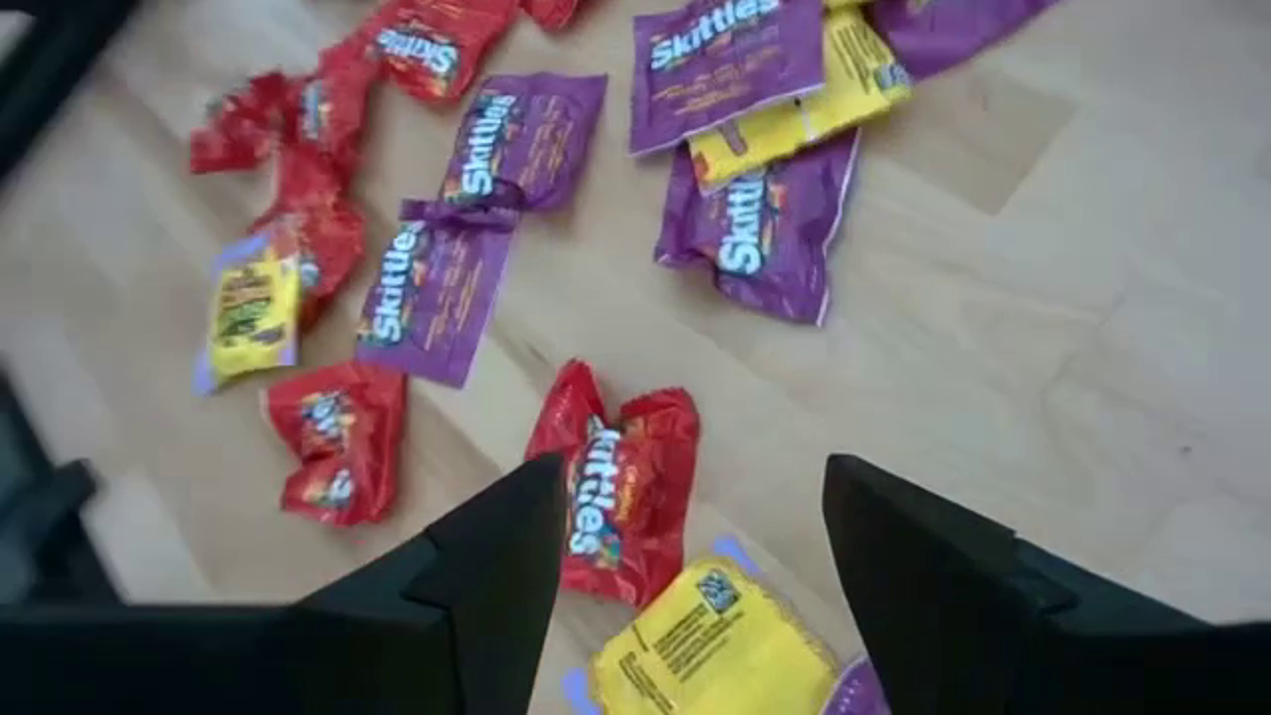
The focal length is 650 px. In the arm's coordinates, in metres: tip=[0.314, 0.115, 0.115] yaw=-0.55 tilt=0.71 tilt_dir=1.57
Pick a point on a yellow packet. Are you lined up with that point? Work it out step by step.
Yellow packet: at (694, 640)
Spot straight below the gripper: (815, 492)
Error right in the image ≈ -0.040 m
Error up in the image ≈ -0.048 m
Image right, in the arm's axes = (cos(yaw), sin(yaw)) = (cos(-0.55), sin(-0.55)) = (0.853, -0.523)
Image up, in the arm's axes = (-sin(yaw), cos(yaw)) = (0.523, 0.853)
Move = error right × image right + error up × image up = -0.040 × (0.853, -0.523) + (-0.048) × (0.523, 0.853) = (-0.059, -0.020) m
Goal = tip + move = (0.314, 0.115) + (-0.059, -0.020) = (0.255, 0.095) m
Distance to move = √((-0.059)² + (-0.020)²) = 0.062 m
Lined up (within 0.02 m)? 0.062 ≥ 0.02, so no
